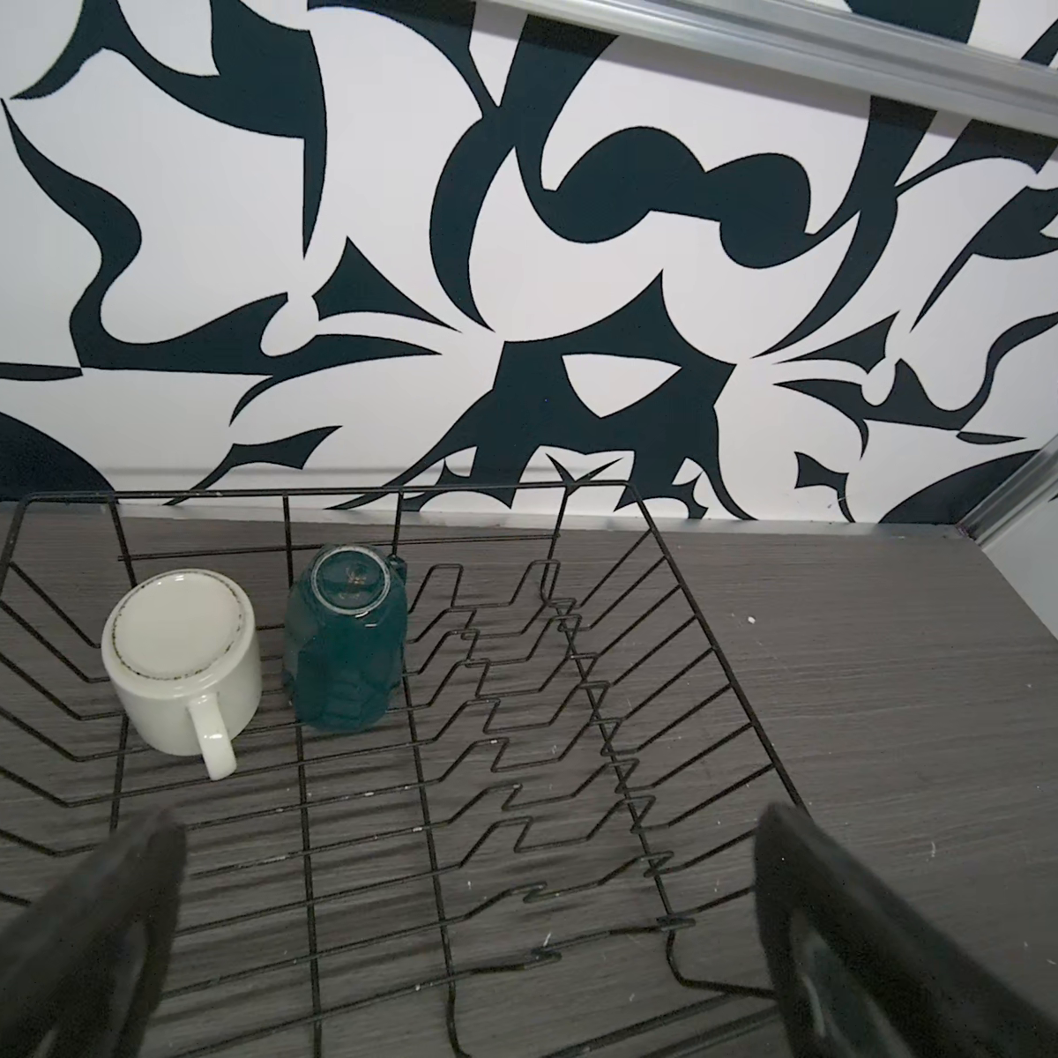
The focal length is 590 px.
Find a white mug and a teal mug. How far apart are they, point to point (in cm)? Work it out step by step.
White mug: pixel (178, 644), depth ≈ 33.8 cm
Teal mug: pixel (343, 659), depth ≈ 34.7 cm
Offset in the image plane ≈ 9.3 cm
Depth offset = 34.7 − 33.8 = 0.9 cm
Straight-line distance = √(offset in the image plane² + depth offset²) = √(9.3² + 0.9²) = 9.3 cm
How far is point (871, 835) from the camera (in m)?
0.476
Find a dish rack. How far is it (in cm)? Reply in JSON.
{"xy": [472, 879], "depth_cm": 38.6}
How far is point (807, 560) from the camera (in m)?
0.675
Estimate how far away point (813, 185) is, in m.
0.454
